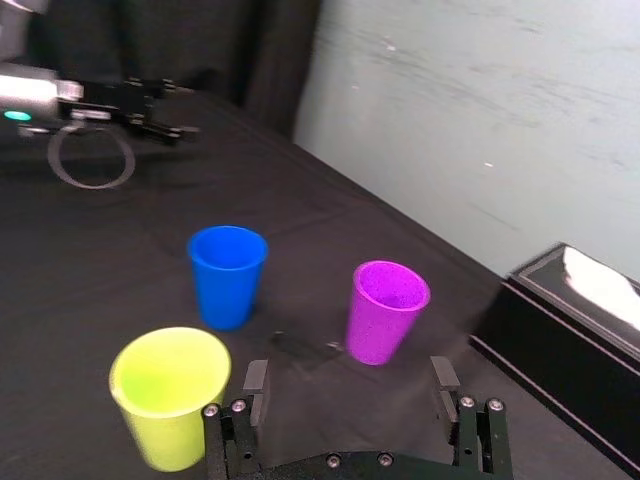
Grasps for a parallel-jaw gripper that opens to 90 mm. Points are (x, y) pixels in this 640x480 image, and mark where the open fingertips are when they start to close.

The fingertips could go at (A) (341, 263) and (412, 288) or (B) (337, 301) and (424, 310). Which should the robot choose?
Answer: B

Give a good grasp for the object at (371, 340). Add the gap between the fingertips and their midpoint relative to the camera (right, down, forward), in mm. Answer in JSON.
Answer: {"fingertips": [[339, 292], [428, 327]], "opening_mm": 85, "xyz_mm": [53, 57, 354]}

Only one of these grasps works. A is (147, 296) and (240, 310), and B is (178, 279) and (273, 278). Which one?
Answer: B

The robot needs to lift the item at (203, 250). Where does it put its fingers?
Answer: [[177, 271], [274, 275]]

